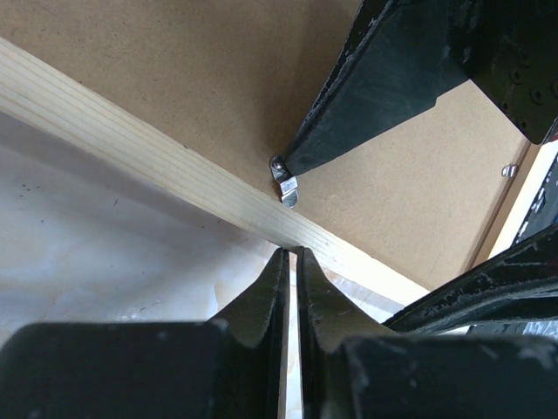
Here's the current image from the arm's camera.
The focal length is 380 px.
Now find how far the spot at (382, 118) is from the spot at (147, 285). (Unit: cm) 10.6
camera to the spot at (307, 318) distance pls
(Unit: cm) 8.4
how far away is the spot at (147, 285) from the camera in this shot
(Unit: cm) 13.8
How distant is the spot at (307, 318) from the spot at (67, 209)? (Unit: cm) 8.2
I'd like to know how much farther the spot at (433, 317) is than the spot at (182, 340) from where the camera is. (Unit: cm) 6.2
does the camera sit more than 7 cm from the spot at (67, 209) Yes
Estimate depth: the spot at (382, 118). (Unit: cm) 13.9
